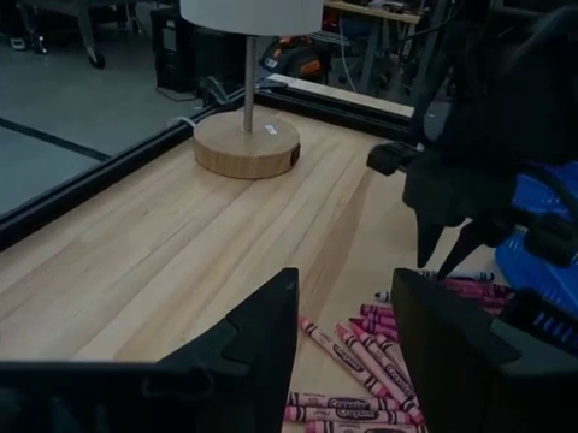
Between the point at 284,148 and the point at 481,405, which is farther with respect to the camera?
the point at 284,148

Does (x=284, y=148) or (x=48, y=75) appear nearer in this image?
(x=284, y=148)

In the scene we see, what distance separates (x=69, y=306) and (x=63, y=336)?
0.096ft

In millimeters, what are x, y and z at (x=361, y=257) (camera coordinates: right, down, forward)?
(74, 42, 390)

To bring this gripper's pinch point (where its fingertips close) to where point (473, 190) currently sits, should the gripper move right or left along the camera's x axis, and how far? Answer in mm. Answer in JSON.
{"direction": "right", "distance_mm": 107}

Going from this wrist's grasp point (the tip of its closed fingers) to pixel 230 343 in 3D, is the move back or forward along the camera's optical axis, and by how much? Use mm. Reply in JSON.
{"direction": "back", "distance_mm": 44}

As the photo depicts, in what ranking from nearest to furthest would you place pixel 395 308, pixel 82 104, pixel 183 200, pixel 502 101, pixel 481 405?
pixel 481 405 → pixel 395 308 → pixel 502 101 → pixel 183 200 → pixel 82 104

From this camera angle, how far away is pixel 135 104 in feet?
8.966

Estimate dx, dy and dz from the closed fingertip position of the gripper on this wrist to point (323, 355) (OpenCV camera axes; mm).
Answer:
(9, 86, 186)

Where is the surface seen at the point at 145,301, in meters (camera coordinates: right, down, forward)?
(-0.116, 0.069, 0.323)

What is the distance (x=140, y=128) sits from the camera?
2.432m

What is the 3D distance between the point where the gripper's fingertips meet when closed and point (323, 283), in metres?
0.252

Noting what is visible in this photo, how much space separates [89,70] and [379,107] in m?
3.144

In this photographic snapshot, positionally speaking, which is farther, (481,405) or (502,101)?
(502,101)

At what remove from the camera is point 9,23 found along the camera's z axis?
3364mm

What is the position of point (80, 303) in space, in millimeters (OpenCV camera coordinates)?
(-164, 69, 316)

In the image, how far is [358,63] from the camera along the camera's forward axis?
131.45 inches

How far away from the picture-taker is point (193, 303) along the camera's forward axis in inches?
12.79

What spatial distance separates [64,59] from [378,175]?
142.79 inches

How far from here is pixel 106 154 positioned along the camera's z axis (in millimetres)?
2140

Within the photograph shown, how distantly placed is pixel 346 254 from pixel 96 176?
0.282 metres

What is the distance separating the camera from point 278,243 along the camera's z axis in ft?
1.300

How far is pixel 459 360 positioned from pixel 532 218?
0.261 m

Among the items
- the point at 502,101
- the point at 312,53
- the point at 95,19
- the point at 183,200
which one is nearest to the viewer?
the point at 502,101

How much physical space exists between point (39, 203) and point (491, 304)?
43.8cm

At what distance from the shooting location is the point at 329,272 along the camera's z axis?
1.212 feet

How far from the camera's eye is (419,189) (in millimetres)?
277
